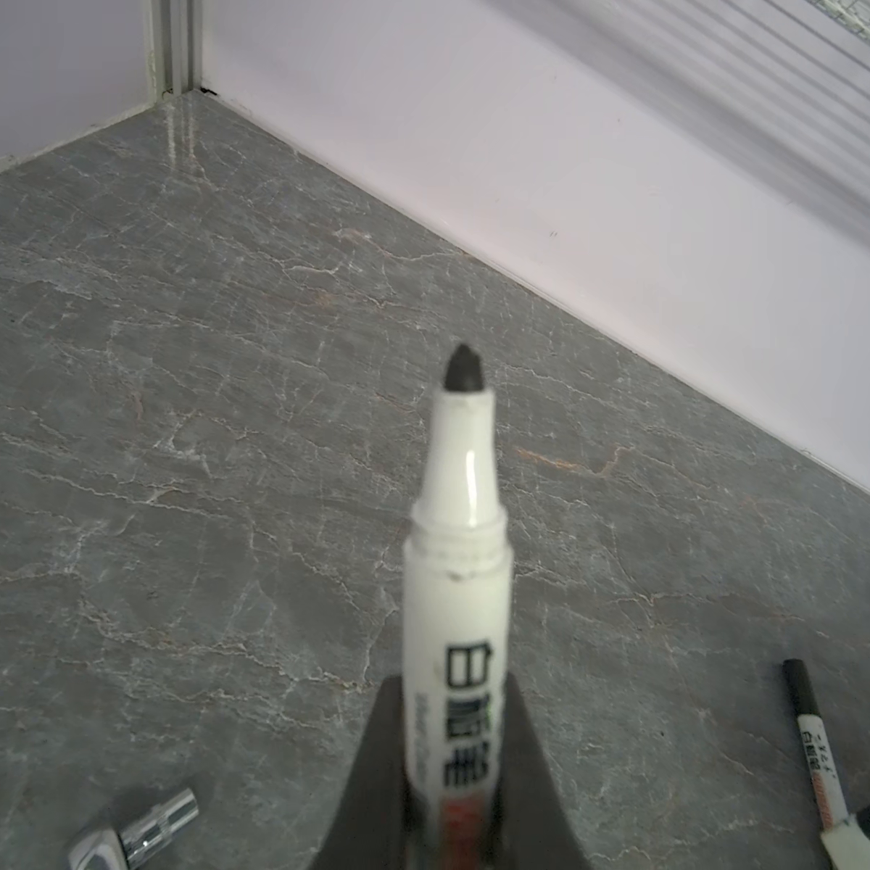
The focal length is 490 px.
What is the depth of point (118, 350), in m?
0.294
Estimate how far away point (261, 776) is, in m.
0.212
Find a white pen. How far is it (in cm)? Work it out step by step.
Location: (458, 557)
Edge pixels: (402, 605), (509, 608)
Size in the image = √((509 - 402)² + (608 - 605)²) = 107 px
Real size ≈ 1.3 cm
Depth = focal length · real size / size in the image = 490 · 1.3 / 107 = 6.0 cm
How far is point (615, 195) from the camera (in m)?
0.452
